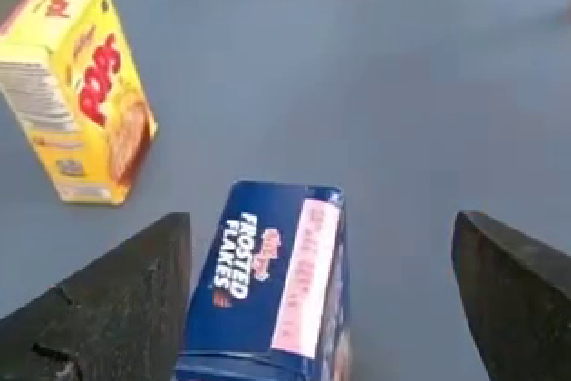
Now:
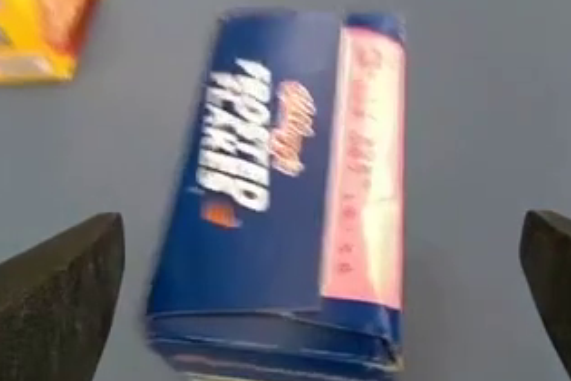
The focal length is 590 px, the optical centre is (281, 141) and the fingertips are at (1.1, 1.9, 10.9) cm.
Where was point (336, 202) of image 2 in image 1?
[285, 298]
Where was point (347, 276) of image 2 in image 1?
[286, 338]
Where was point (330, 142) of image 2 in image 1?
[289, 264]
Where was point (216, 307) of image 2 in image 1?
[213, 350]
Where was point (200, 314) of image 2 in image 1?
[203, 354]
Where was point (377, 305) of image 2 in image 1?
[302, 355]
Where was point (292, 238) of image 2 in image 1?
[258, 315]
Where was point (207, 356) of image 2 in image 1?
out of view
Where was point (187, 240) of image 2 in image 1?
[201, 313]
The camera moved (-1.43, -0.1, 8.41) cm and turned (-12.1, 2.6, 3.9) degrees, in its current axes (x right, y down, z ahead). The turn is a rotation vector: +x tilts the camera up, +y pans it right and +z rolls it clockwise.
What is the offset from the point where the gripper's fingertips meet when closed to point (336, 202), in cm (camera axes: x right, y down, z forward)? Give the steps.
Same point in image 1: (285, 298)
Lens distortion: small
Corrected for the turn = (285, 298) rotated by (12.1, -2.6, -3.9) degrees = (265, 170)
Parallax in x = 265 - 336 = -71 px
Pixels from centre = 265 - 281 = -16 px
Depth = (focal length × move right - pixels from centre × move ahead) / parallax = (590 × (-1.43) - (-16) × 8.41) / (-71) = (-843.7 - (-134.56)) / (-71) = -709.14 / (-71) = 10.0 cm
Right of the camera = (x - centre x) × depth / focal length = (336 - 281) × 10.0 / 590 = 0.9 cm
Down from the camera = (y - centre y) × depth / focal length = (202 - 141) × 10.0 / 590 = 1.0 cm
Offset = (right, down, depth) - fingertips = (0.9, 1.0, 10.0) - (1.1, 1.9, 10.9) = (-0.2, -0.9, -0.9) cm
Would closing now pinch that exact spot? maybe
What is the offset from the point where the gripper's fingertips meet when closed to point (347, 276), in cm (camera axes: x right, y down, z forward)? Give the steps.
Same point in image 1: (286, 338)
Lens distortion: small
Corrected for the turn = (286, 338) rotated by (12.1, -2.6, -3.9) degrees = (268, 207)
Parallax in x = 268 - 347 = -79 px
Pixels from centre = 268 - 281 = -13 px
Depth = (focal length × move right - pixels from centre × move ahead) / parallax = (590 × (-1.43) - (-13) × 8.41) / (-79) = (-843.7 - (-109.33)) / (-79) = -734.37 / (-79) = 9.3 cm
Right of the camera = (x - centre x) × depth / focal length = (347 - 281) × 9.3 / 590 = 1.0 cm
Down from the camera = (y - centre y) × depth / focal length = (276 - 141) × 9.3 / 590 = 2.1 cm
Offset = (right, down, depth) - fingertips = (1.0, 2.1, 9.3) - (1.1, 1.9, 10.9) = (-0.1, 0.2, -1.6) cm
Would closing now pinch that exact spot? yes
